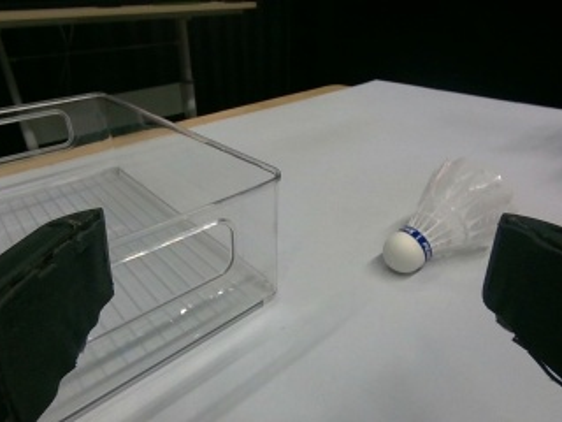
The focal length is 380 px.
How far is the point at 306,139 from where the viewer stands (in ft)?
1.517

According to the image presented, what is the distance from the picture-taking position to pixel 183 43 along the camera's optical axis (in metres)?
1.713

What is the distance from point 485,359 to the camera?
19.0cm

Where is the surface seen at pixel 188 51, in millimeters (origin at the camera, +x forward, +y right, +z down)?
(1819, -448, -769)

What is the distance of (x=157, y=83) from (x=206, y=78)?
0.287 meters

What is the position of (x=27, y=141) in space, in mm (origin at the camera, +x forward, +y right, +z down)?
(1465, -1016, -278)

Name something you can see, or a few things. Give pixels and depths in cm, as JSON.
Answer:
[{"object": "shuttlecock", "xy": [452, 215], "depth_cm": 23.9}, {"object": "bin", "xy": [151, 215], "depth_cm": 30.7}]

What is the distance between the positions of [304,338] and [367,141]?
312 mm

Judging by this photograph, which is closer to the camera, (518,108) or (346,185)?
(346,185)

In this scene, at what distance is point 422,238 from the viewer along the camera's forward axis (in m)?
0.236

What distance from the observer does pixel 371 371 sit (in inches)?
7.20

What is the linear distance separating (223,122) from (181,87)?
142.4cm

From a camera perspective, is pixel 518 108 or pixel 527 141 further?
pixel 518 108

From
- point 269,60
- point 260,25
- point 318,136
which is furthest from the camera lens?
point 269,60

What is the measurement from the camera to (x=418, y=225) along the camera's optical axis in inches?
9.54

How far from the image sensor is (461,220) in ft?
0.781

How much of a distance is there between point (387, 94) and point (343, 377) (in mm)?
577

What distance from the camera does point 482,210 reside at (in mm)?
238
